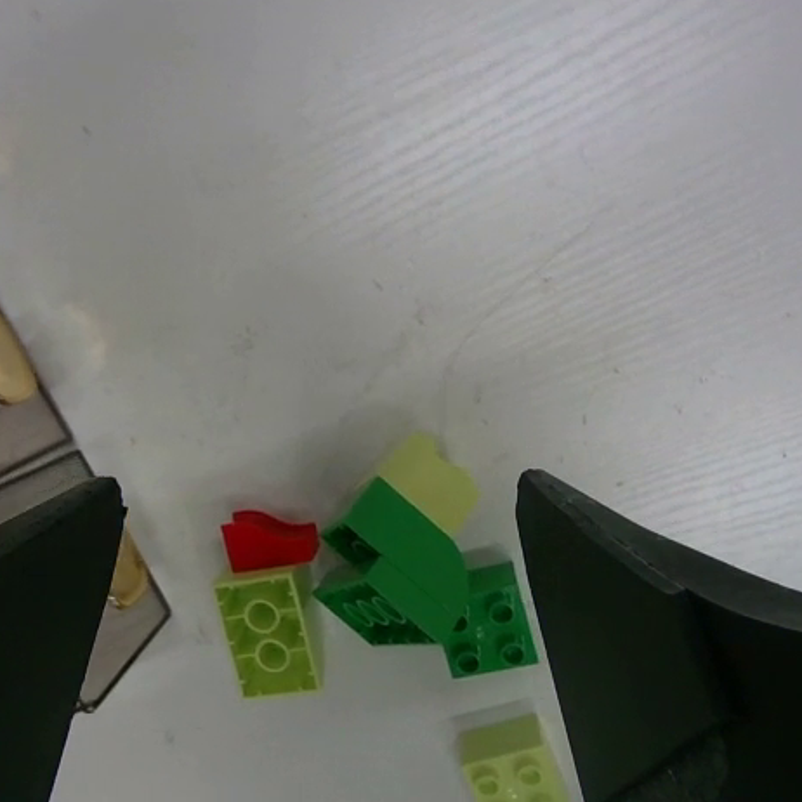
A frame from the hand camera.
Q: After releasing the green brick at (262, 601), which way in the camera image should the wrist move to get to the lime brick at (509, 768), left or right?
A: Right.
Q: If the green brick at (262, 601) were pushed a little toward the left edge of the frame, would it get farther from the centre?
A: Yes.
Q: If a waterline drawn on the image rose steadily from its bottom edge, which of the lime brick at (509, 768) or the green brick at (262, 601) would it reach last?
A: The green brick.
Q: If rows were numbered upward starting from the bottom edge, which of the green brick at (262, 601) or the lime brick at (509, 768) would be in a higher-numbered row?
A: The green brick.
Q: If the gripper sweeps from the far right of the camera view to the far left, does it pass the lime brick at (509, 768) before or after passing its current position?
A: Before.
